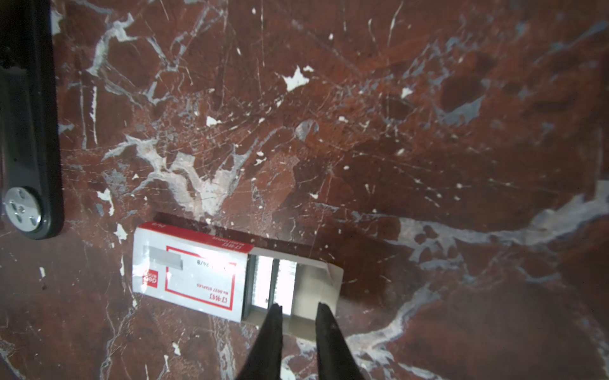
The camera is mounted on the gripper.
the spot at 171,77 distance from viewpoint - 0.119 m
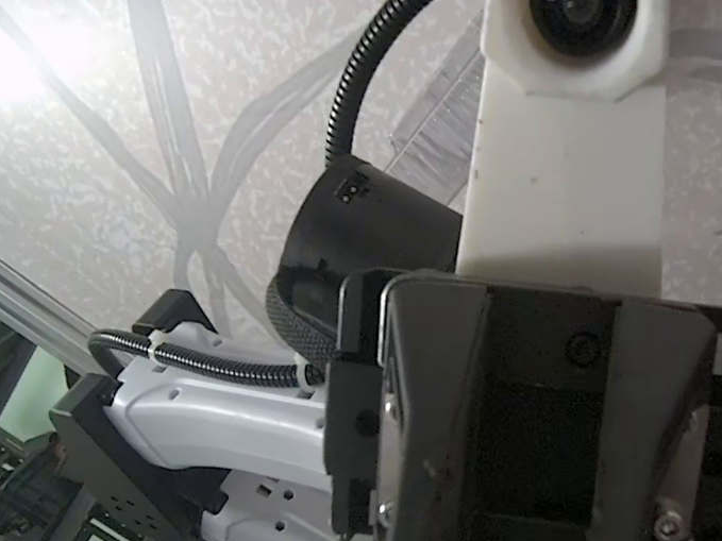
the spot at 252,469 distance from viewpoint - 0.358 m
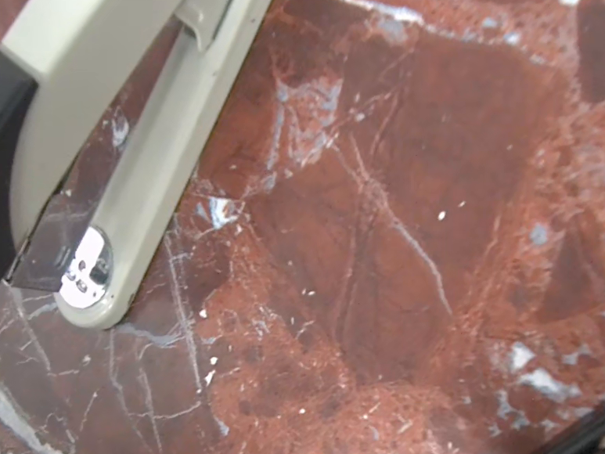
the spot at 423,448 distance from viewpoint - 0.139 m
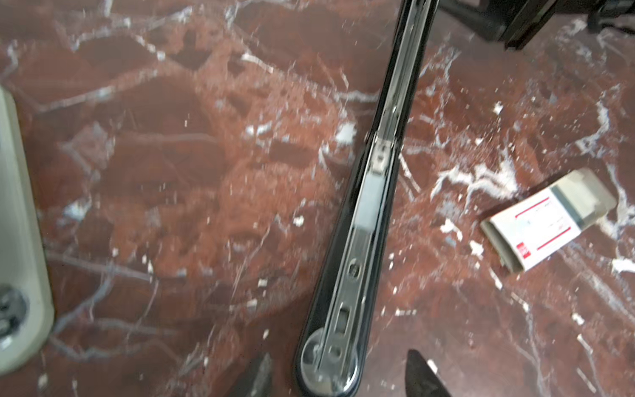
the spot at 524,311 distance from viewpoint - 0.182 m
